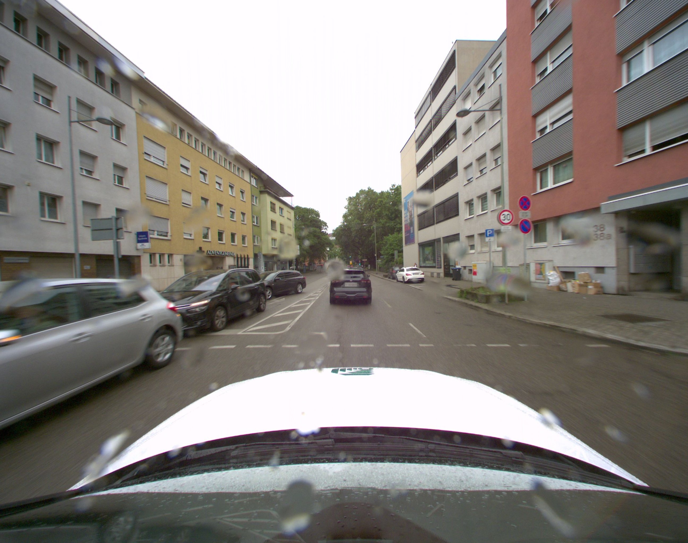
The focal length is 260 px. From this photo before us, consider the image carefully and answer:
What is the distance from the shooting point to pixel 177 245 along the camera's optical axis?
22389 millimetres

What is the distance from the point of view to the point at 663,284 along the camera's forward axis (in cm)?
1000

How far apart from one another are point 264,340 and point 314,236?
5784 cm

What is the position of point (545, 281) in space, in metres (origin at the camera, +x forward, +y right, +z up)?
(13.16, 10.05, -0.60)

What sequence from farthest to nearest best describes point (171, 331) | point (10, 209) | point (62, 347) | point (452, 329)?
point (10, 209) → point (452, 329) → point (171, 331) → point (62, 347)

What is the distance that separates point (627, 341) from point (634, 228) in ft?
23.2

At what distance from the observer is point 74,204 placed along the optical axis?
48.2ft

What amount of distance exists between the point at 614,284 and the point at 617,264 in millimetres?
814

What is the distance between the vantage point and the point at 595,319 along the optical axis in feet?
23.2

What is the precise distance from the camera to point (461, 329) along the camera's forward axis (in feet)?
23.2

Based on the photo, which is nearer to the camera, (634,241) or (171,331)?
(171,331)

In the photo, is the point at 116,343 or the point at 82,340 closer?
the point at 82,340

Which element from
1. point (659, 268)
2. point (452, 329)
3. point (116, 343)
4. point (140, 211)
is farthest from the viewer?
point (140, 211)

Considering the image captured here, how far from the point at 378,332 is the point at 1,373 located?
236 inches

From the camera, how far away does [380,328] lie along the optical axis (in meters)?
7.25

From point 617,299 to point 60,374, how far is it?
14.7m

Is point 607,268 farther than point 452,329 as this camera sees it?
Yes

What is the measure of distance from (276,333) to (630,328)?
28.6 feet

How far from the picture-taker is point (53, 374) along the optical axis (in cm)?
262

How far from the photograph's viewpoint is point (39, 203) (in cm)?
1319

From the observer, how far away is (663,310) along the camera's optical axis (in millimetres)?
7543

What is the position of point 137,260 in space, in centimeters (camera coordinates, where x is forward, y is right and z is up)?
(1862, -1528, 69)

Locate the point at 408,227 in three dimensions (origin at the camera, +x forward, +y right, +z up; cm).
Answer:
(3544, 826, 585)
